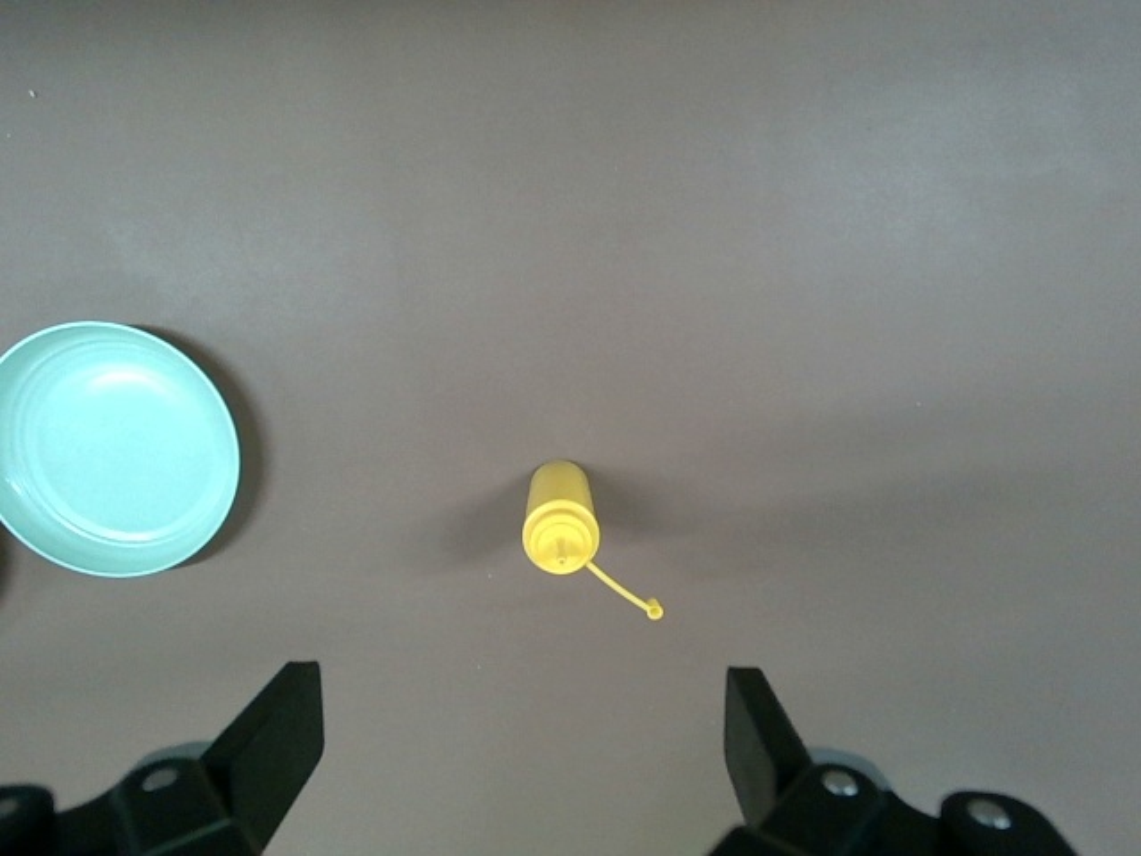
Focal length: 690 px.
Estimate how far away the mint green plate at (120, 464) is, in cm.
53.9
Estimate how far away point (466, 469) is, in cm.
55.8
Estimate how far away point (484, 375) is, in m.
0.546
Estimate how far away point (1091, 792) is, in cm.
63.1
